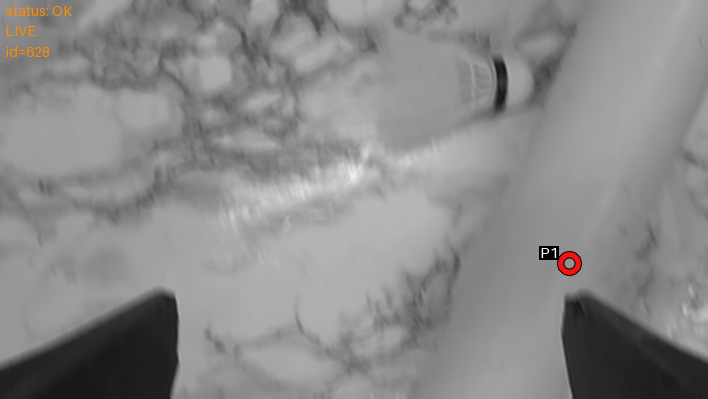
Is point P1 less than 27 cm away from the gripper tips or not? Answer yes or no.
yes
